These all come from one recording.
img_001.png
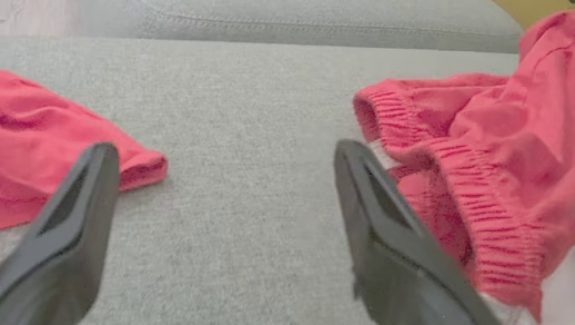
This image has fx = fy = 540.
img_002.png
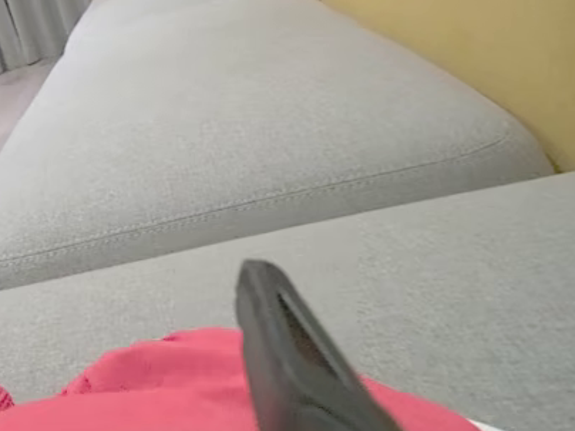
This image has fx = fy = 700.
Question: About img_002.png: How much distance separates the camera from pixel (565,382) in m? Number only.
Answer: 0.287

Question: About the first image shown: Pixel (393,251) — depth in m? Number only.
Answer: 0.082

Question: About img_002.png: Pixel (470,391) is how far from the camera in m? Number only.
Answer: 0.285

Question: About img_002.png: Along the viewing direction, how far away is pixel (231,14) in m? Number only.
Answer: 1.288

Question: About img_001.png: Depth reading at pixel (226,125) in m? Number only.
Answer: 0.295

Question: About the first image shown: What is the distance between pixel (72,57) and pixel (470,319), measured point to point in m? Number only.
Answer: 0.331

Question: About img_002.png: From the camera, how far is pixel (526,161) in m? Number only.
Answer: 0.651

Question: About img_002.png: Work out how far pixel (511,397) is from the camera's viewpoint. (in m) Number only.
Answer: 0.281

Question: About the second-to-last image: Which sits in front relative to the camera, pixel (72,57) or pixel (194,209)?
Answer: pixel (194,209)

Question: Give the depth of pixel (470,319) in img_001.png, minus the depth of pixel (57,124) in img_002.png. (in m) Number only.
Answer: -0.776

